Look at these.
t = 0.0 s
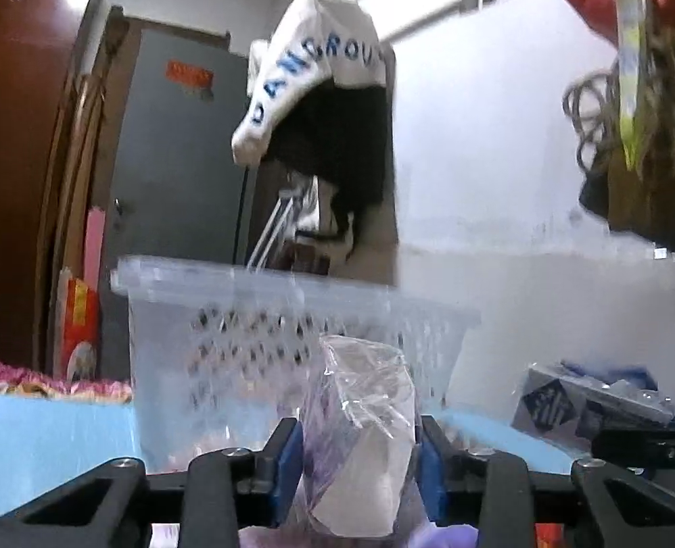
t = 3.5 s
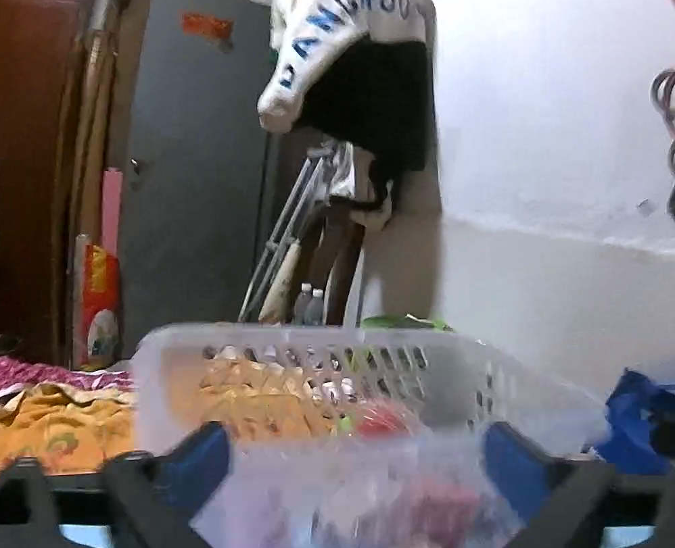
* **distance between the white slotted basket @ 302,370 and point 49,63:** 2.20 metres
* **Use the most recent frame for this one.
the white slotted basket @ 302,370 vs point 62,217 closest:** the white slotted basket @ 302,370
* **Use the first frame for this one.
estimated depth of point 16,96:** 1.95 metres
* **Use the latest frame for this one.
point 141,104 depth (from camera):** 2.36 metres
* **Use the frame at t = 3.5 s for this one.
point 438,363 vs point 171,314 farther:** point 171,314
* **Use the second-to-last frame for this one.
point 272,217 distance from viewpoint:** 2.11 metres
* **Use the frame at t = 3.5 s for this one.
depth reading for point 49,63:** 1.85 metres
